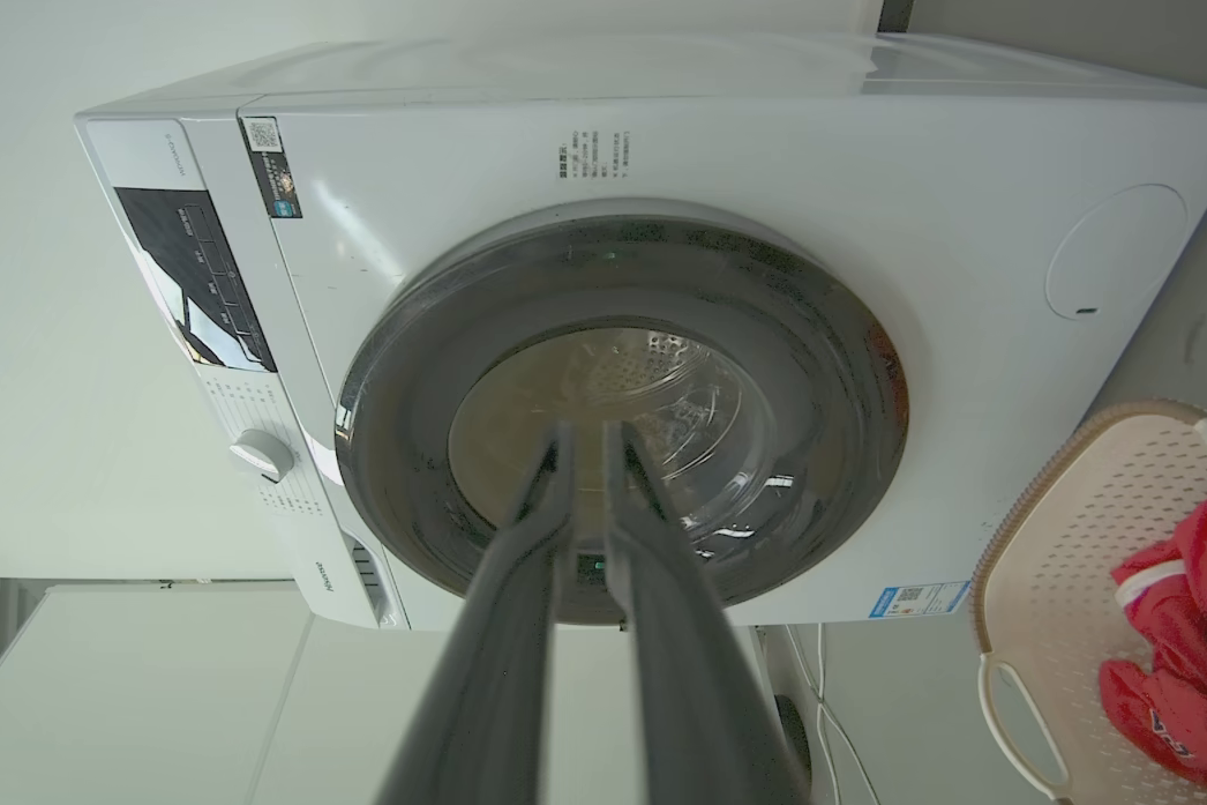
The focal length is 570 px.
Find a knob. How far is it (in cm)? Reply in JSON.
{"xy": [265, 455], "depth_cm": 51.7}
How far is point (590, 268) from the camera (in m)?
0.37
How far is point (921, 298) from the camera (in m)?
0.44
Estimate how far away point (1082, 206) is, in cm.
40.4
